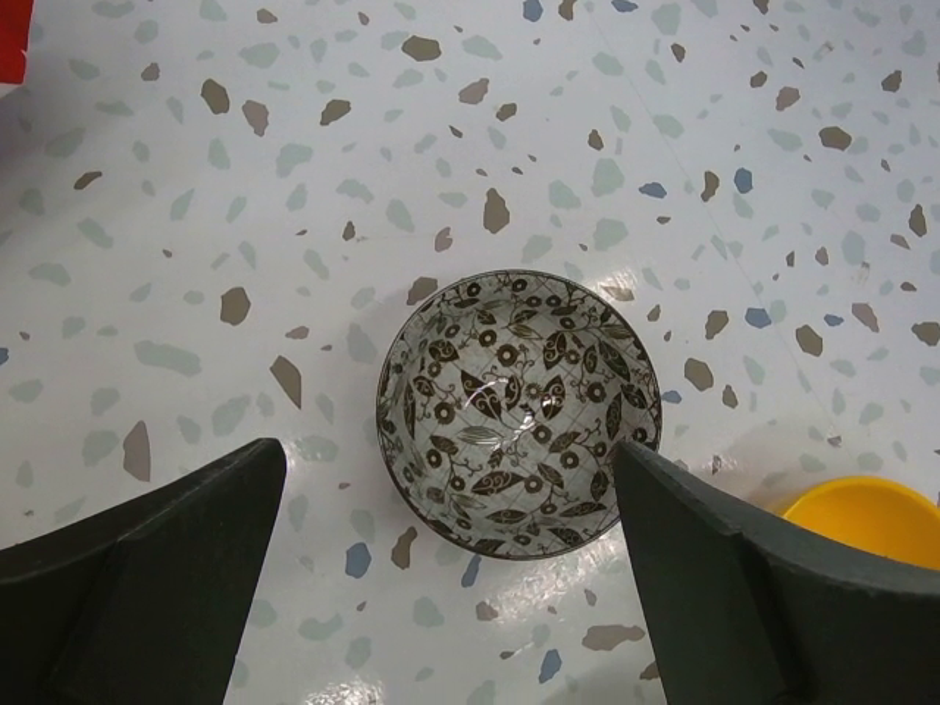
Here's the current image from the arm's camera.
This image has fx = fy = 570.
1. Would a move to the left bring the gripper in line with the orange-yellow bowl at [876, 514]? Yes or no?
no
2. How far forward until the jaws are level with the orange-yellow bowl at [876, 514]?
about 38 mm
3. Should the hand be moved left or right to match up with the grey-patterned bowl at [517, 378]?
right
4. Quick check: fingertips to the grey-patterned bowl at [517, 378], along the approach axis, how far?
about 99 mm
